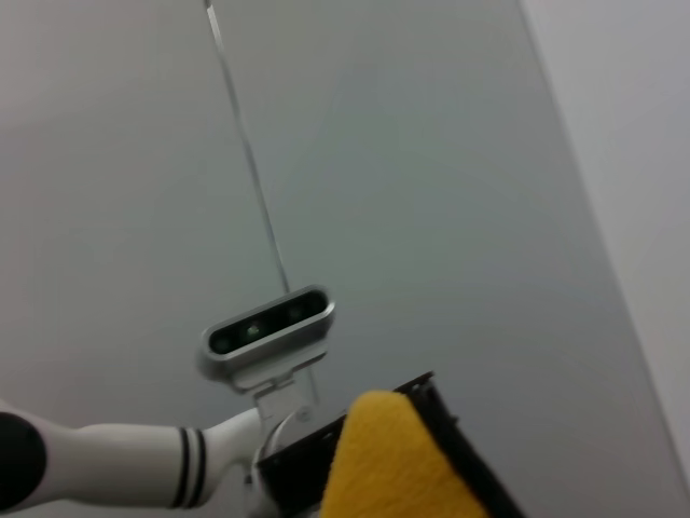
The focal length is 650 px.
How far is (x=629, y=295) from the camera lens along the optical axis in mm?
811

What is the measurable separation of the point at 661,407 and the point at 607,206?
9.84 inches

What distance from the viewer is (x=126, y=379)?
702 millimetres

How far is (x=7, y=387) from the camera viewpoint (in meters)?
0.68

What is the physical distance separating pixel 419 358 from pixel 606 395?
0.23 metres

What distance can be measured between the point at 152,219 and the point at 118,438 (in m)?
0.37

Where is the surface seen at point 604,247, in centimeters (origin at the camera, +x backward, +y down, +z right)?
(-82.7, -1.6, 31.7)

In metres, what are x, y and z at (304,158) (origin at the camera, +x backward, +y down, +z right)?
(-0.789, -0.124, -0.058)

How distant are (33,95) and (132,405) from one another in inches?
14.54

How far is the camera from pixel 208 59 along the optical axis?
797 mm

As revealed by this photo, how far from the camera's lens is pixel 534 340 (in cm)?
78.1

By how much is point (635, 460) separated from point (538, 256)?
0.26 m

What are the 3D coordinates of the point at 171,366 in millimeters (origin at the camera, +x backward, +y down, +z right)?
(-712, 115, -196)

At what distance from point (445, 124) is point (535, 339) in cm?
28.8

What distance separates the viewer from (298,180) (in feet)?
2.56

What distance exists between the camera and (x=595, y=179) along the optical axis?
820mm

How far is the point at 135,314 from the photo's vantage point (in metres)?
0.72

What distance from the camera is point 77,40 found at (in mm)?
774
